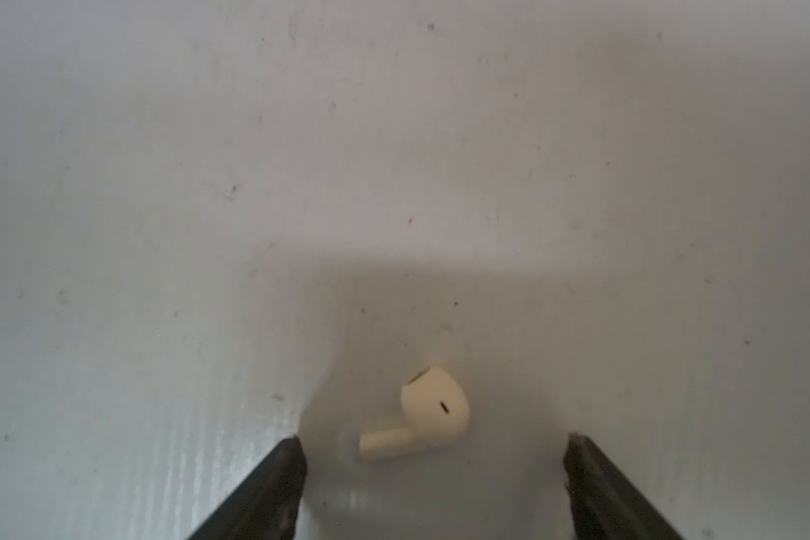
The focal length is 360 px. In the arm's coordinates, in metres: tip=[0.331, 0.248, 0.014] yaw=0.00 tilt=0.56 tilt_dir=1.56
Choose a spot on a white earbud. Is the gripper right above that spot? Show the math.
White earbud: at (437, 413)
Going straight down, the gripper lands at: (431, 454)
Offset right in the picture: about 0.002 m
Offset up in the picture: about 0.011 m
Picture right, in the arm's axes = (cos(yaw), sin(yaw)) = (cos(0.00), sin(0.00)) = (1.000, 0.000)
Picture up, in the arm's axes = (-sin(yaw), cos(yaw)) = (0.000, 1.000)
Move = offset right * picture right + offset up * picture up = 0.002 * (1.000, 0.000) + 0.011 * (0.000, 1.000) = (0.002, 0.011) m
Goal = tip + move = (0.331, 0.248) + (0.002, 0.011) = (0.333, 0.259) m
Distance to move = sqrt(0.002^2 + 0.011^2) = 0.011 m
Lined up (within 0.02 m)? 0.011 < 0.02, so yes
